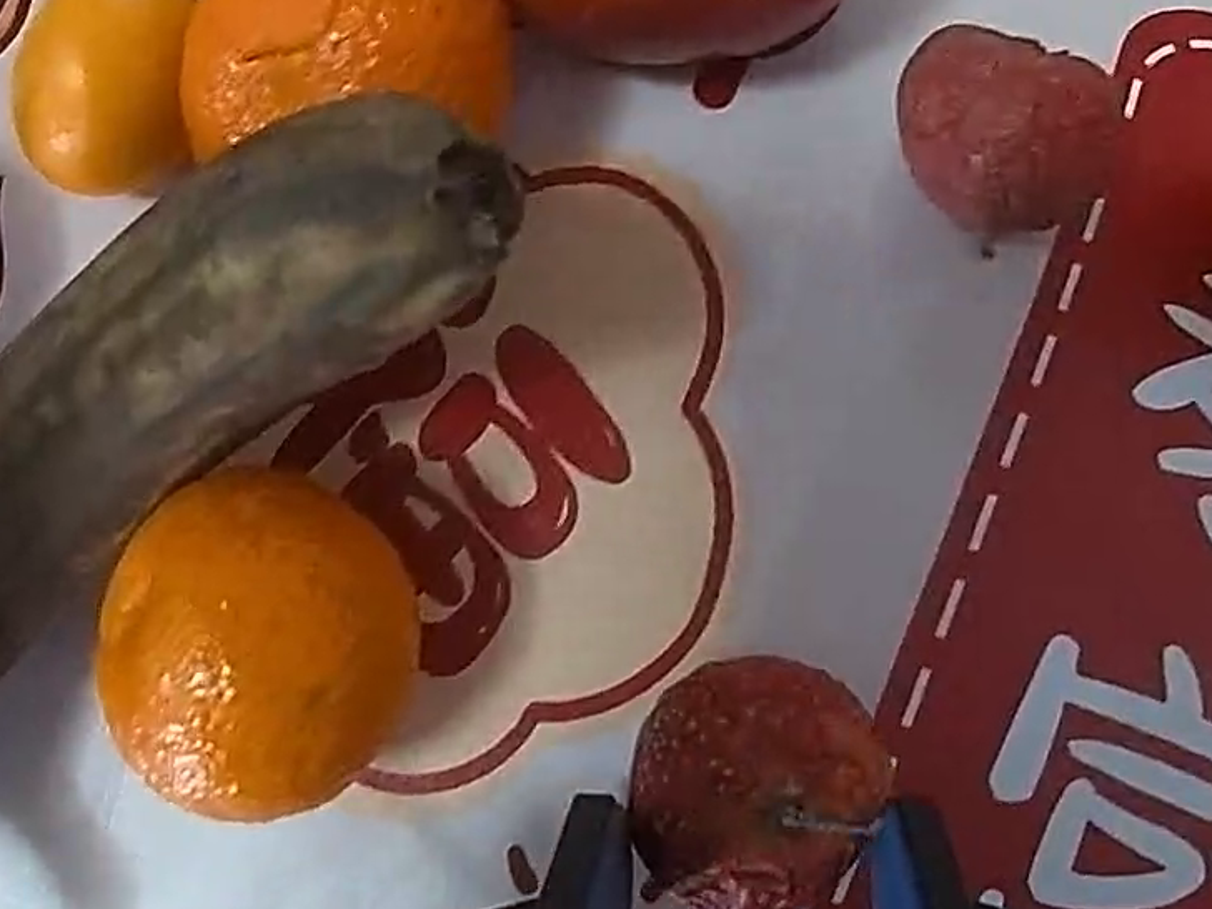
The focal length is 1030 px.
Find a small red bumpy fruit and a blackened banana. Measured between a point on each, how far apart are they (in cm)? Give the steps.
Small red bumpy fruit: pixel (761, 791), depth ≈ 11.4 cm
Blackened banana: pixel (129, 425), depth ≈ 9.5 cm
Gap in the image plane ≈ 7.9 cm
Depth gap = 11.4 - 9.5 = 1.9 cm
Total distance = sqrt(gap in the image plane^2 + depth gap^2) = sqrt(7.9^2 + 1.9^2) = 8.1 cm
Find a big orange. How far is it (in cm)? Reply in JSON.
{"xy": [257, 641], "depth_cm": 9.8}
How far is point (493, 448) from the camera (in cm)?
13.5
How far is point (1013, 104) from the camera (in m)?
0.121
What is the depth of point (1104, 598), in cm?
14.6
